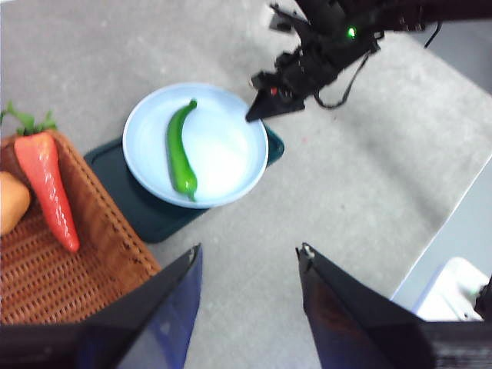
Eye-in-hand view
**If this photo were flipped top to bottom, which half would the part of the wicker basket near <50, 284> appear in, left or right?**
left

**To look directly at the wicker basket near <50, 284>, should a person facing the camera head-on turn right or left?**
right

